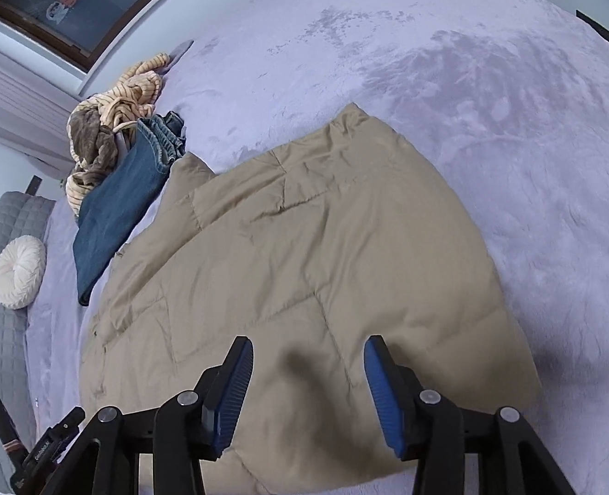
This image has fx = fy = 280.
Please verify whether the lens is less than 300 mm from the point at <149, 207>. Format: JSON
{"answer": false}
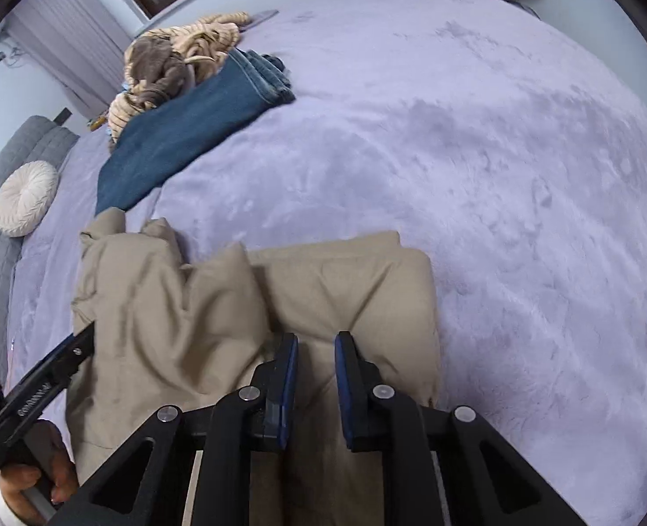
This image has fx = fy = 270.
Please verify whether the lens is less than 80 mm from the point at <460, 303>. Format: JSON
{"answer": false}
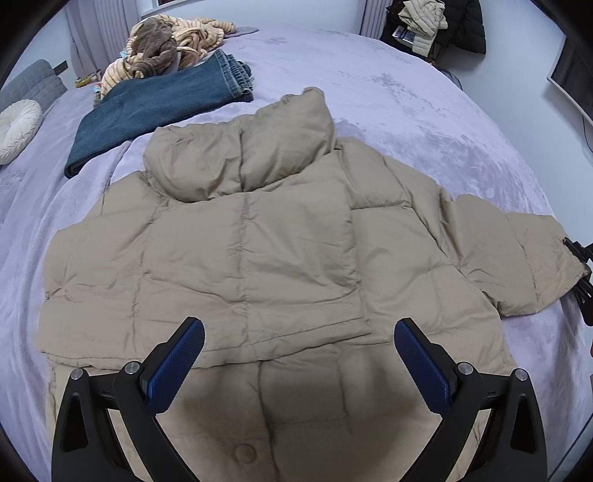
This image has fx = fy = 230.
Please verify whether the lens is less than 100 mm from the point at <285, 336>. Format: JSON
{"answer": false}
